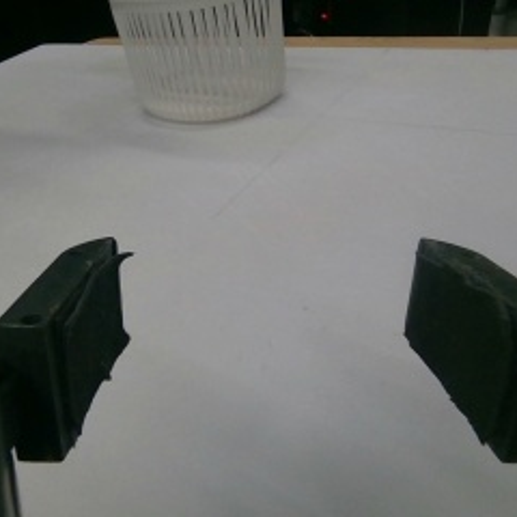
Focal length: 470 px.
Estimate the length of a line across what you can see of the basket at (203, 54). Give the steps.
Actual size ≈ 11.8 cm
Edges: (128, 61), (283, 61)
Size in pixels = 283 − 128 = 155 px
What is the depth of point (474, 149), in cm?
26.2
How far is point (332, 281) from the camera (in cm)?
20.2
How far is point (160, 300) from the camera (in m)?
0.21
